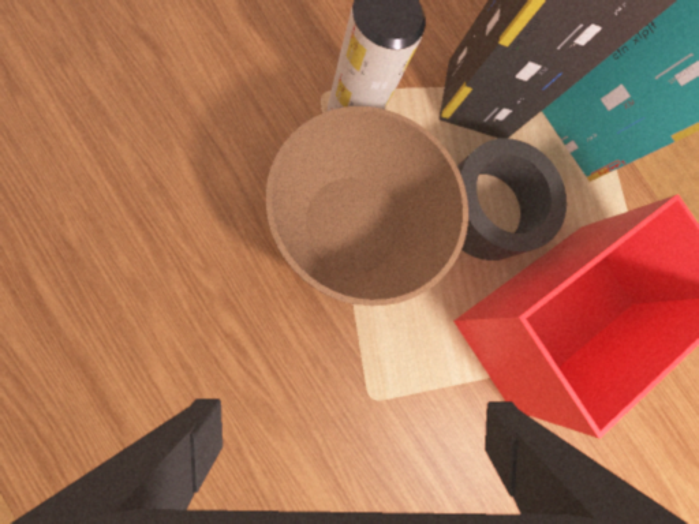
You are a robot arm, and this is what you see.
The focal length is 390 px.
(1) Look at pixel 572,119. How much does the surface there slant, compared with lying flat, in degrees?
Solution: 90°.
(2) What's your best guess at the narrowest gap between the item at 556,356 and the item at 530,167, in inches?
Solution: 0.7 inches.
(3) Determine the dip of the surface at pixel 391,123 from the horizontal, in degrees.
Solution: 80°.
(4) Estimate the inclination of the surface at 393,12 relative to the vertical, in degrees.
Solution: 90°.
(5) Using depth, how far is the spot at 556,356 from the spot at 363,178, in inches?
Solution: 10.3 inches.
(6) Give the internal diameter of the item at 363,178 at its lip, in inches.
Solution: 6.1 inches.
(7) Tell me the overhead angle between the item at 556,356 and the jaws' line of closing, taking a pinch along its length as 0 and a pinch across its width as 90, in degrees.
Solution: 34°.
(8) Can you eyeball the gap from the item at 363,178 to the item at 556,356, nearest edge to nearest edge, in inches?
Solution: 2.0 inches.
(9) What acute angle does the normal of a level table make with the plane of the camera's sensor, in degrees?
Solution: 75°.
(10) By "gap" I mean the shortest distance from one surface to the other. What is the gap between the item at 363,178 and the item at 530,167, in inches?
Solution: 0.4 inches.
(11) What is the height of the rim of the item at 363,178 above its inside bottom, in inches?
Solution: 2.6 inches.
